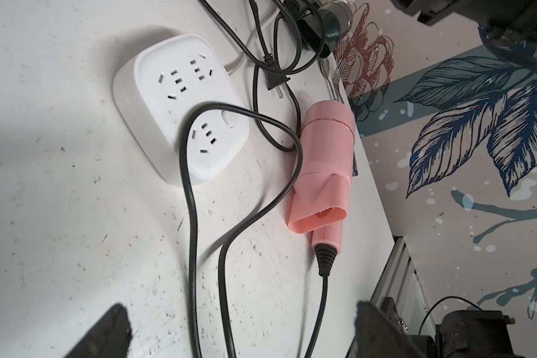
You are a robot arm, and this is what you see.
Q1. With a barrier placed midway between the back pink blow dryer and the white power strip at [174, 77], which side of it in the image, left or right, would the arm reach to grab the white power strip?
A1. left

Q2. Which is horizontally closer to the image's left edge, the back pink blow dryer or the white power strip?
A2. the white power strip

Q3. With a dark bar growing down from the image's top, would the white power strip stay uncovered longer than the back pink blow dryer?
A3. no

